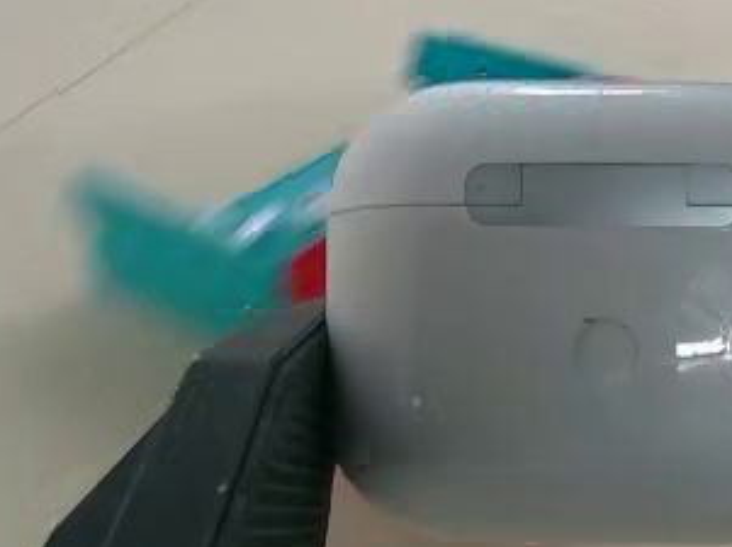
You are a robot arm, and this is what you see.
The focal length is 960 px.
What's the distance to the point at x=312, y=395 from the camera position?
A. 135 millimetres
B. 91 millimetres
B.
From the point at x=390, y=127, how far is the point at x=704, y=319?
35 millimetres
Length of the straight line joining the point at x=66, y=125 and the point at x=650, y=477?
A. 819 millimetres
B. 84 millimetres
C. 179 millimetres
D. 383 millimetres
D.
Between the point at x=601, y=105 and the point at x=261, y=511, how far is it?
A. 82 millimetres
B. 48 millimetres
C. 28 millimetres
B.
Of the point at x=66, y=125 and the point at x=261, y=511, which is a longer way from the camera?
A. the point at x=261, y=511
B. the point at x=66, y=125
B.
Checking: how far is the point at x=390, y=127 from my camera right now?
A. 94 millimetres
B. 183 millimetres
A.
Could you estimate how far the point at x=650, y=477 is from the camera?
A. 40 millimetres
B. 86 millimetres
B.
Estimate the camera's range to the point at x=601, y=105.
A. 26 millimetres
B. 14 millimetres
C. 48 millimetres
D. 90 millimetres
D.
